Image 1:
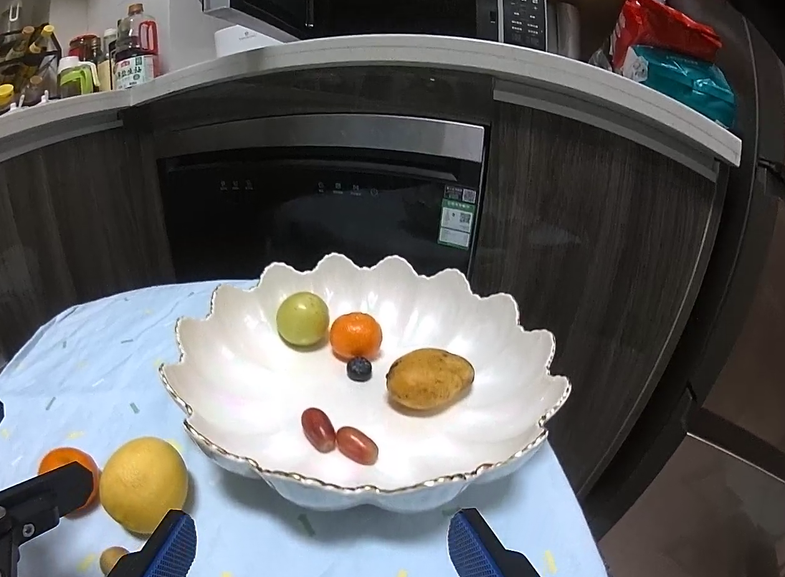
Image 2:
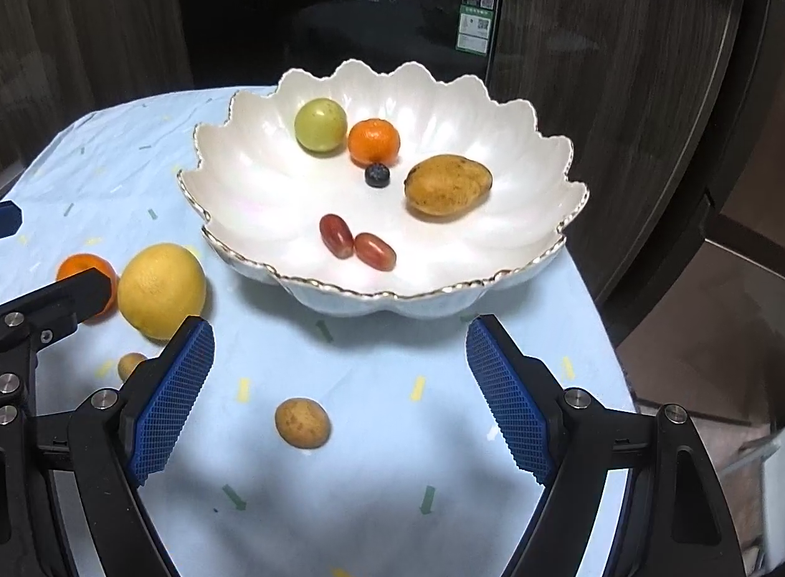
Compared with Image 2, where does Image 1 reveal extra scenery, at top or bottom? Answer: top
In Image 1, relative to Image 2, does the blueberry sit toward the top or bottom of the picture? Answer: bottom
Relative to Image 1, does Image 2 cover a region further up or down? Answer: down
